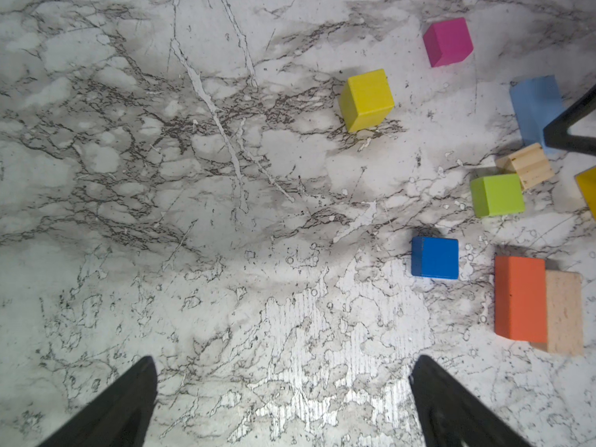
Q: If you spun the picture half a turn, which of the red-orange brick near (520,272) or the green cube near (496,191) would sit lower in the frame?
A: the green cube
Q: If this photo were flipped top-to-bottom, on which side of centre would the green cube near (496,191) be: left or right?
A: right
